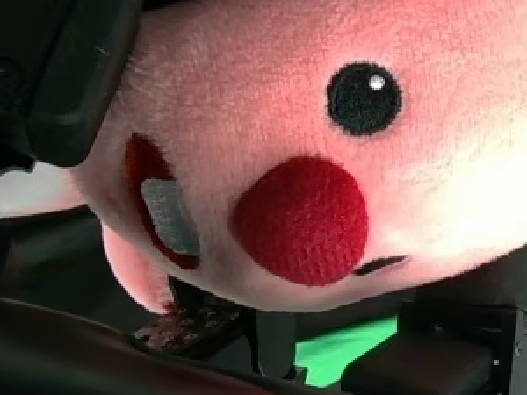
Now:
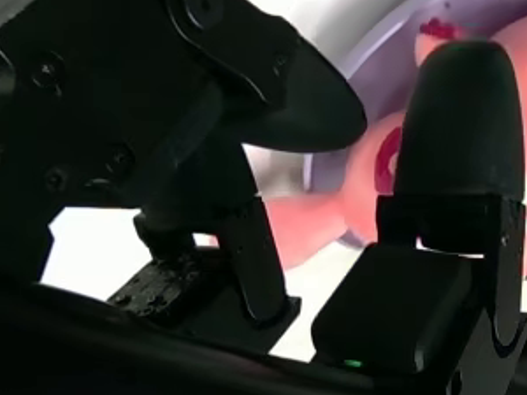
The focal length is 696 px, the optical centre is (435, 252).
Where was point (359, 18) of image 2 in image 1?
out of view
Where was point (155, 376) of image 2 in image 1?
on the gripper
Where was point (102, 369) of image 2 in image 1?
on the gripper
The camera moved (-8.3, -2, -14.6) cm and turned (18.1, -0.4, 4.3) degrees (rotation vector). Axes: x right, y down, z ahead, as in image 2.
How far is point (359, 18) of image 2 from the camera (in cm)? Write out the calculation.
In image 1: out of view, so can't triangulate
Estimated depth ≈ 31.3 cm
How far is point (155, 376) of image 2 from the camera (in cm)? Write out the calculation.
In image 1: it moves with the camera, so can't triangulate
Estimated depth ≈ 6.1 cm
